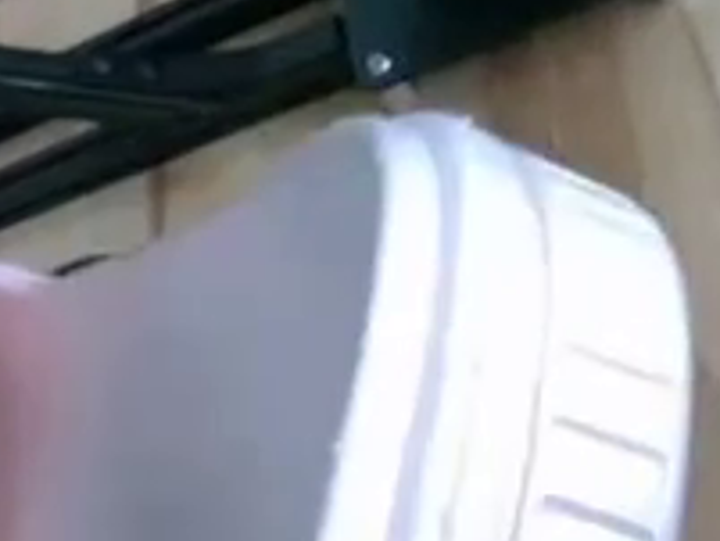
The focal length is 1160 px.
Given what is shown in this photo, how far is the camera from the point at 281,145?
0.515 meters

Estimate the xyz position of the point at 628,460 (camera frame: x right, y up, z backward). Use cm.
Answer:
(1.7, -1.2, -7.9)

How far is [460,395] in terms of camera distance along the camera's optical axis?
0.077 metres

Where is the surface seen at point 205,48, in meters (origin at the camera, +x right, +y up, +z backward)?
(-0.072, 0.101, -0.541)

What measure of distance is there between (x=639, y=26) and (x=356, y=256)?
1.355 ft

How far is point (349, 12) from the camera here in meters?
0.502

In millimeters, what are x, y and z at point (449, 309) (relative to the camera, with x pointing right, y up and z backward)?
(5, -3, -78)

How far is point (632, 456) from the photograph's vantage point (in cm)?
7.9

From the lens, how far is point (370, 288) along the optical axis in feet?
0.262

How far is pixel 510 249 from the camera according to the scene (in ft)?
0.269

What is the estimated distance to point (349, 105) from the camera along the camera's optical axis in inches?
20.05

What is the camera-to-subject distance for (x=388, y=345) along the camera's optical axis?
7.8 cm

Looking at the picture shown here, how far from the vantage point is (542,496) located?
0.077 meters
